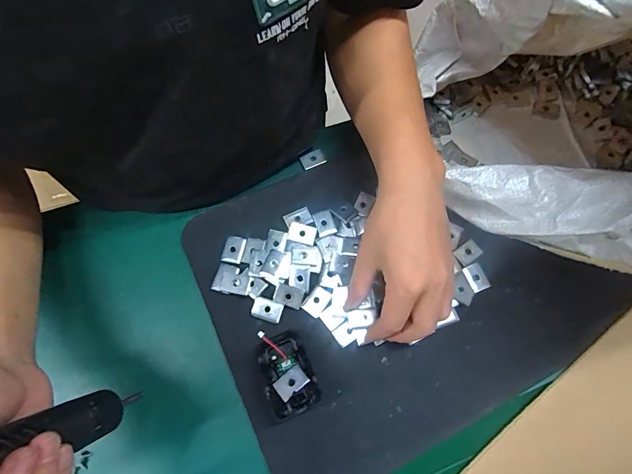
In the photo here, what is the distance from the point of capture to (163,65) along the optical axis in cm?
21.4

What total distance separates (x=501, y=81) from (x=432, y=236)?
29.3 centimetres

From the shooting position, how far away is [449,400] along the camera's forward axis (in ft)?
1.06

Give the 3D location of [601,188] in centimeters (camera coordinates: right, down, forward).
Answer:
(23.9, -4.1, 28.7)

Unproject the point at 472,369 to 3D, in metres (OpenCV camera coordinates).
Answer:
(0.152, 0.128, 0.331)

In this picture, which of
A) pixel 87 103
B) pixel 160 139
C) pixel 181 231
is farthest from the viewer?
pixel 181 231

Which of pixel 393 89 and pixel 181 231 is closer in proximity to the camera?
pixel 393 89

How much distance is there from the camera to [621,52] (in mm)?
414

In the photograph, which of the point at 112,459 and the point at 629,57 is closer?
the point at 112,459

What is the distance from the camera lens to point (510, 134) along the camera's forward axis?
0.42 metres

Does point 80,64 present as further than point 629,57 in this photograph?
No

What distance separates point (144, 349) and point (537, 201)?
0.40 m

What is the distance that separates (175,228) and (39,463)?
0.22 m

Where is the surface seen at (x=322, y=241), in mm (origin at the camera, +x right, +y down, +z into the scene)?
(7, 5, 364)

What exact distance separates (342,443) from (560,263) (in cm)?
28.1

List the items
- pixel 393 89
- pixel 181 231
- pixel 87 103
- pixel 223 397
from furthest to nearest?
pixel 181 231 > pixel 223 397 > pixel 393 89 > pixel 87 103

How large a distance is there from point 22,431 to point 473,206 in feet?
1.25

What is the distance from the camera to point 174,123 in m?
0.26

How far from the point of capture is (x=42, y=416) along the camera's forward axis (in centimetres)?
22.7

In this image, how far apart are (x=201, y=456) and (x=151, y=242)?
213 millimetres

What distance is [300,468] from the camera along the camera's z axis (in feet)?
0.97

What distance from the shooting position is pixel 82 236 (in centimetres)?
38.0

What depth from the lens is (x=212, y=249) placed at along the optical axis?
14.43 inches
